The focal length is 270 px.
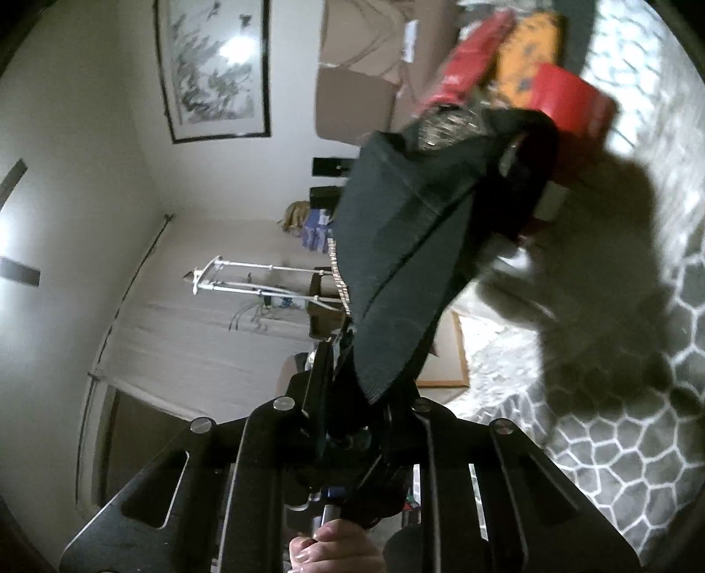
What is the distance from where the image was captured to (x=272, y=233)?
2402mm

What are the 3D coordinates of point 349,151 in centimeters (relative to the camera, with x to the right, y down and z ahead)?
(-0.9, -101.2, 188.5)

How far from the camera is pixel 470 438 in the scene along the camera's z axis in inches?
2.50

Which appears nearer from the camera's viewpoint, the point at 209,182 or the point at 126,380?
the point at 126,380

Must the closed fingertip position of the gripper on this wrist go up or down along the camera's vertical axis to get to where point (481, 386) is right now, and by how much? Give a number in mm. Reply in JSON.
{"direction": "down", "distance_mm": 101}

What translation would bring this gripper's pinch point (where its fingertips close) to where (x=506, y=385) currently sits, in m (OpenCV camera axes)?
(0.177, 0.078, 0.132)

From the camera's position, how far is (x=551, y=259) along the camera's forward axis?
0.198 meters

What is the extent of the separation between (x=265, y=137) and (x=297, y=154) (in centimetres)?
29.5

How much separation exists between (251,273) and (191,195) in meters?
1.145

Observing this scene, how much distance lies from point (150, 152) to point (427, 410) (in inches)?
113.86

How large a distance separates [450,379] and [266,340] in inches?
66.85

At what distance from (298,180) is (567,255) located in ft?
7.261

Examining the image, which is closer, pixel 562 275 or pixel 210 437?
pixel 210 437

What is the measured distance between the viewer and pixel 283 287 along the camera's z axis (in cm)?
201.5

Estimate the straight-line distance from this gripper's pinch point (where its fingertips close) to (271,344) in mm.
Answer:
1861

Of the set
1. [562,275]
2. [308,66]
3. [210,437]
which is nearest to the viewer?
[210,437]

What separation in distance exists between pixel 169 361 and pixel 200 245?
1.113 meters

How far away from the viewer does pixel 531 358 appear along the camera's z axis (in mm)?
221

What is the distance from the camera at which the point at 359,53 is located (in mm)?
1054

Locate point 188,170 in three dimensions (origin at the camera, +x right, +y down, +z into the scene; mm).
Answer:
(-1492, -1054, 2013)

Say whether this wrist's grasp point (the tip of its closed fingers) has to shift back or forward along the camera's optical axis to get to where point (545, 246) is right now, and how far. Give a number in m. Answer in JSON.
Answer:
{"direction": "forward", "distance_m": 0.079}

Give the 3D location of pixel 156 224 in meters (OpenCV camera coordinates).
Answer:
(-2.047, -0.637, 2.275)

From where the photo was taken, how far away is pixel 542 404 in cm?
18.9

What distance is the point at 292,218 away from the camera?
7.400ft

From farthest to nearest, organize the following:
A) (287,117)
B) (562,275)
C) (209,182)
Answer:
(209,182)
(287,117)
(562,275)

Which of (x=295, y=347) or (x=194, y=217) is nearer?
(x=295, y=347)

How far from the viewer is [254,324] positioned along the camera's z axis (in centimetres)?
191.1
